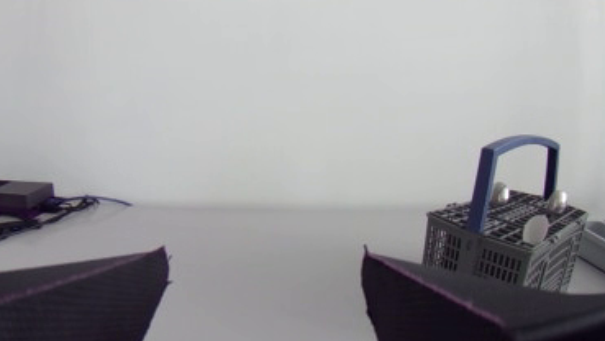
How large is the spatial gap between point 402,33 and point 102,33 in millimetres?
676

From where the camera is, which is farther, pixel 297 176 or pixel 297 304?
pixel 297 176

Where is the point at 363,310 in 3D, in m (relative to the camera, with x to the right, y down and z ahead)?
(0.075, 0.171, 0.427)

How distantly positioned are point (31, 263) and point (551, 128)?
117.9 cm

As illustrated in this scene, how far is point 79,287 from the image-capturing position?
0.217 feet

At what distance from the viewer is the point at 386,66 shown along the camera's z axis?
0.774 m

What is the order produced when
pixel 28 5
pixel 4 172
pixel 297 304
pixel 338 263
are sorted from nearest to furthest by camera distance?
1. pixel 297 304
2. pixel 338 263
3. pixel 28 5
4. pixel 4 172

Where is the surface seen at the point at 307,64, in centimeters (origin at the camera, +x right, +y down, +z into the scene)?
(1.2, -22.3, 76.4)

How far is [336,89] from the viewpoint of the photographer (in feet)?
2.554

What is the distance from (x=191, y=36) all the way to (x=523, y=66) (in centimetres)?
79.9

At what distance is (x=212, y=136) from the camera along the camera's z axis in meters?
0.784

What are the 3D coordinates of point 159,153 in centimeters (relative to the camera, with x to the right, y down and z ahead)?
(-31.7, -3.8, 78.3)

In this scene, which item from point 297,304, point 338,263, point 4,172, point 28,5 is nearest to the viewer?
point 297,304

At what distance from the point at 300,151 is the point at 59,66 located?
2.006 ft

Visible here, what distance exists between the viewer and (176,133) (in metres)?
0.777

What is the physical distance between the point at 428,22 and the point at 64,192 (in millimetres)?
958

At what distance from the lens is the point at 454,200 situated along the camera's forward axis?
0.850m

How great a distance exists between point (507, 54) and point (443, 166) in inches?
12.80

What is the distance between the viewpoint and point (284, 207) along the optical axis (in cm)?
82.6

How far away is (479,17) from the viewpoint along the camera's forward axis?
76.0 cm

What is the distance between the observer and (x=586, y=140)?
2.767ft

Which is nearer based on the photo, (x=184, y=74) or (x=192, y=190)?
(x=184, y=74)
